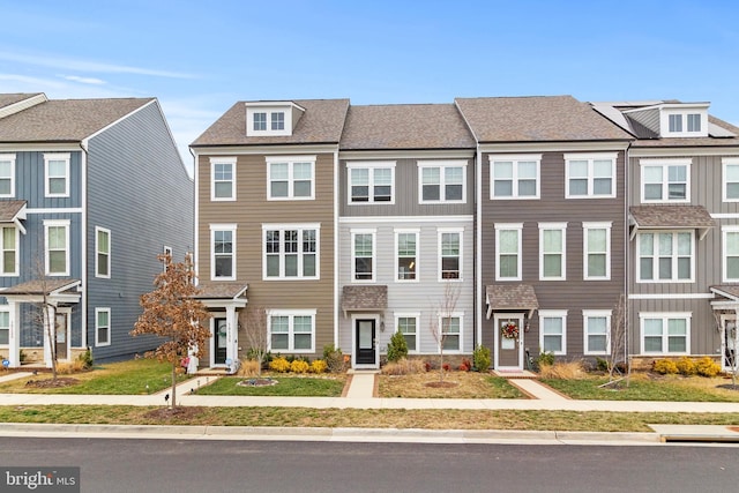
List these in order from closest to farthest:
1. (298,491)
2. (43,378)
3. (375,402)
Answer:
(298,491), (375,402), (43,378)

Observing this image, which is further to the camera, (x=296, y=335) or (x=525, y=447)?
(x=296, y=335)

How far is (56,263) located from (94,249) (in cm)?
155

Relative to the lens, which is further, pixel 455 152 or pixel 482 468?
pixel 455 152

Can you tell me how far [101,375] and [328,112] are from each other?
14.7 meters

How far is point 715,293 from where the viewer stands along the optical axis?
2189 centimetres

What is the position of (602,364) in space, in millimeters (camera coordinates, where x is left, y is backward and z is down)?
(-9142, -21141, 4628)

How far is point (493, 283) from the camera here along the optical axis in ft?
72.6

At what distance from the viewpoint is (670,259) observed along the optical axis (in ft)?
73.2

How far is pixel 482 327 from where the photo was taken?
2188cm

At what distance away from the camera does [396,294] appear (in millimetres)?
22750

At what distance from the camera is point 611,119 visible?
25.3m

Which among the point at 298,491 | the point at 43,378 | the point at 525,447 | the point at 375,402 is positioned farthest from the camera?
the point at 43,378

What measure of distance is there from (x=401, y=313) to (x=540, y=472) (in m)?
13.2

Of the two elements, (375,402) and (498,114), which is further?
(498,114)

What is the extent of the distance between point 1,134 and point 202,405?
17.1m

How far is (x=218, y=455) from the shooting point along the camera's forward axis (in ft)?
34.4

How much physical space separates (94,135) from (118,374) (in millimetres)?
10518

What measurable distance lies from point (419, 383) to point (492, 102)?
15.0 meters

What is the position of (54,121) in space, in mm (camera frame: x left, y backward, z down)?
(14393, -24609, -5704)

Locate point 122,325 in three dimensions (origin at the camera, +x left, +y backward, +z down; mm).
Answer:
(11892, -25953, 3788)

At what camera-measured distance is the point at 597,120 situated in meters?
23.5

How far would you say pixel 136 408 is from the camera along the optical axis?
1391cm
